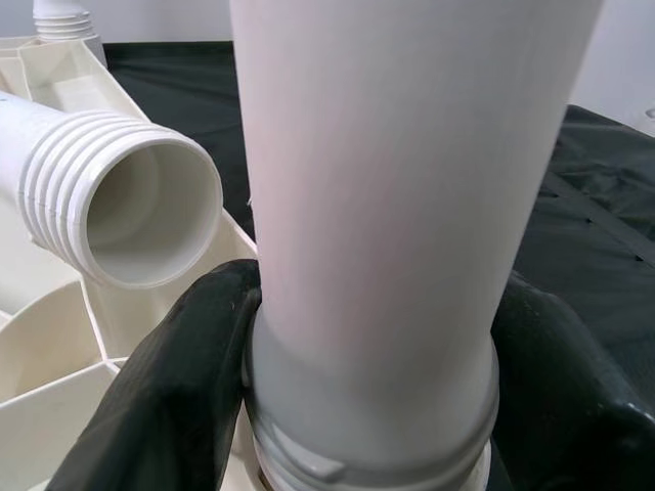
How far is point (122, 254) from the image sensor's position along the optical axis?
5.58 inches

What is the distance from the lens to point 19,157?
0.395 feet

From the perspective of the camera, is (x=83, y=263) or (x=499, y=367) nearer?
(x=499, y=367)

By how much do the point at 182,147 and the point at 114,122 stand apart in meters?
0.021

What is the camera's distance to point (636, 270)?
28.9 centimetres

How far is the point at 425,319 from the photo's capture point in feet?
0.173

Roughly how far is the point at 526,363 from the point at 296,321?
36mm

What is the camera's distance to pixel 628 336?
0.237 metres

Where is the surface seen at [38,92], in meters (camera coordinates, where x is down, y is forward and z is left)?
(-0.157, 0.425, 0.298)

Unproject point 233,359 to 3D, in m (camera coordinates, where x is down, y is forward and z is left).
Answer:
(0.018, 0.063, 0.014)

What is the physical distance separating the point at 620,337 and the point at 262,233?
0.260 m

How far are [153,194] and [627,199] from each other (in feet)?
1.353

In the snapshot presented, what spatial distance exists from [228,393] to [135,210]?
0.376 ft

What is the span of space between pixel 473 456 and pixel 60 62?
0.510 metres

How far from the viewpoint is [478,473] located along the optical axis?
66 millimetres

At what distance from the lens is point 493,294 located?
5.6 cm

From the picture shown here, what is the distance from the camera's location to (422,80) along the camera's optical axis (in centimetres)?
4.4

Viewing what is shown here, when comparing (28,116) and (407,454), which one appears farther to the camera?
(28,116)

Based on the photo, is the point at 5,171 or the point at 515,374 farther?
the point at 5,171

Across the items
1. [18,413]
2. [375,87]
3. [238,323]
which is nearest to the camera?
[375,87]

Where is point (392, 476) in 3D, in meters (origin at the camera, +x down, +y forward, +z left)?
(0.033, 0.057, -0.010)

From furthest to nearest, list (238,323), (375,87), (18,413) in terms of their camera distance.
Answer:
1. (18,413)
2. (238,323)
3. (375,87)

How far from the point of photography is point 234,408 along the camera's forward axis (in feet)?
0.214
